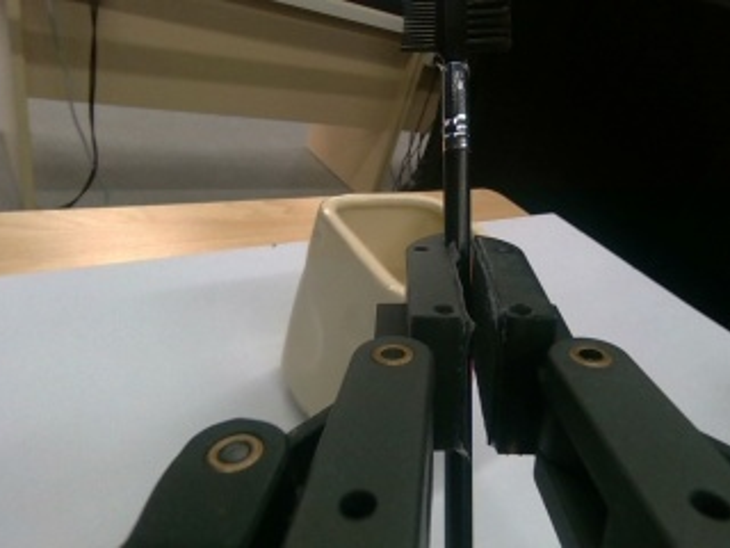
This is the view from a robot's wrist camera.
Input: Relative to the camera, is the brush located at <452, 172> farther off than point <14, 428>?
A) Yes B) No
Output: B
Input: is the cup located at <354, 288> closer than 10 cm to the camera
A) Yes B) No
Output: B
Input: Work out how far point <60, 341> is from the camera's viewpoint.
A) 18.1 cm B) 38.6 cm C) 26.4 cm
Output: C
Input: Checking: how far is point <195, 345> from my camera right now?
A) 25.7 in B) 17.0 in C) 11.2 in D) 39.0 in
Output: C
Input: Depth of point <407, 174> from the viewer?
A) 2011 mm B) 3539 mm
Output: A
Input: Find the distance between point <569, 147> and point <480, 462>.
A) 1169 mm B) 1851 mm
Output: A
